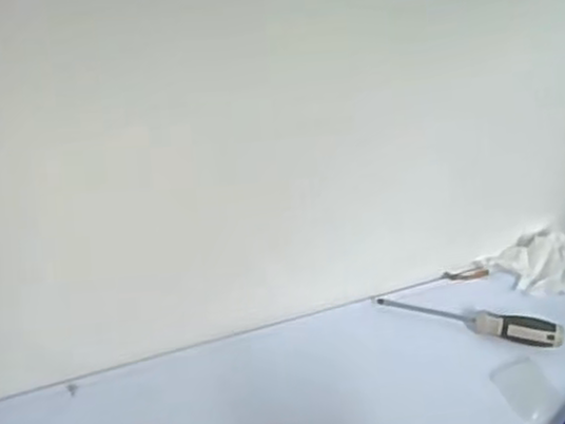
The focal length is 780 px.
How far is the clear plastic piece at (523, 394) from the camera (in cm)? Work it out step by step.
Edge pixels: (507, 362), (545, 417)
True span ≈ 6.4 cm
Span in pixels = √((545 − 507)² + (417 − 362)²) = 67 px
Distance = focal length × true span / span in pixels = 780 × 6.4 / 67 = 74.5 cm
